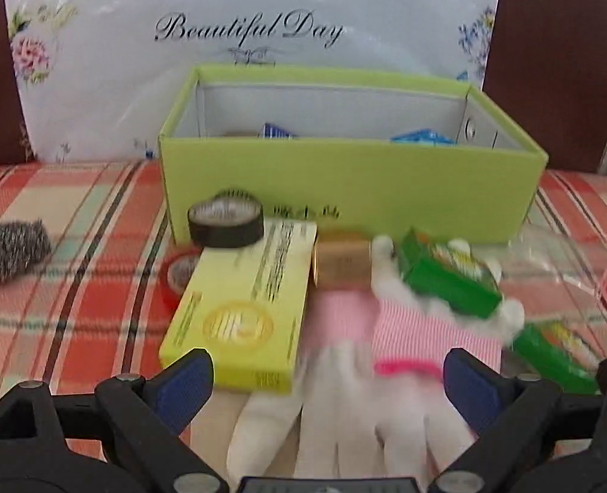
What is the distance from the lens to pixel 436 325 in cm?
23.7

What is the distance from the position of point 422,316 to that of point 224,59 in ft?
0.972

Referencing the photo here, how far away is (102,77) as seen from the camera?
38.2cm

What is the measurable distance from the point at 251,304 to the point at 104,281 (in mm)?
126

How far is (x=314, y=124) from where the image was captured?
428mm

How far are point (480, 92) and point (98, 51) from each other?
14.62 inches

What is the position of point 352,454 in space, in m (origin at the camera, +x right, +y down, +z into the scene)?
(0.022, 0.096, 0.190)

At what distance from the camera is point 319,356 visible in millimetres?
228

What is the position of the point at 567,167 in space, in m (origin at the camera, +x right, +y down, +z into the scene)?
(0.335, -0.101, 0.491)

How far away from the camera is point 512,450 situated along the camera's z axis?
0.063 meters

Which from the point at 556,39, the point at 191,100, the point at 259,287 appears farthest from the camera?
the point at 556,39

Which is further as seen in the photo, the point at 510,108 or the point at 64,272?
the point at 510,108

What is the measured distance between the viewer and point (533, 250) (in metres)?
0.351

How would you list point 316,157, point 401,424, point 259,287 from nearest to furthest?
point 401,424
point 259,287
point 316,157

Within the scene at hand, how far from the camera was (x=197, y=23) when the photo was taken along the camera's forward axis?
0.363 metres

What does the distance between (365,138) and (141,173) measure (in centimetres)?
22.4

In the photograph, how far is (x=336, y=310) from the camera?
249 mm

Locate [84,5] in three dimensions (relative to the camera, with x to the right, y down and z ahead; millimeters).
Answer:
(-205, -221, 334)

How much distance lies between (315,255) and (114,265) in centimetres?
14.9

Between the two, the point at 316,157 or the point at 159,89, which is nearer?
the point at 316,157

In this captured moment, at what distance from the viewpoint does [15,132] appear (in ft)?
1.324

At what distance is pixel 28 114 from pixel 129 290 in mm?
263

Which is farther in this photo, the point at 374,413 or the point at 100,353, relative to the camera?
the point at 100,353
